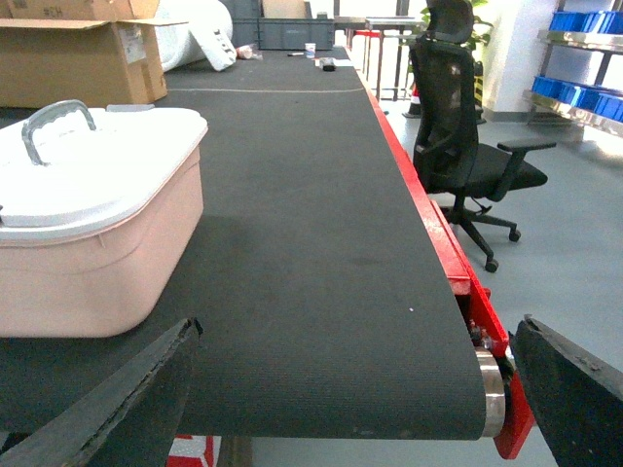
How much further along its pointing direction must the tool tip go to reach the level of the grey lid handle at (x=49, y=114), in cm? Around 32.5 centimetres forward.
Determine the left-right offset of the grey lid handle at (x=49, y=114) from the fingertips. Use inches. Best guess: 11.2 inches left.
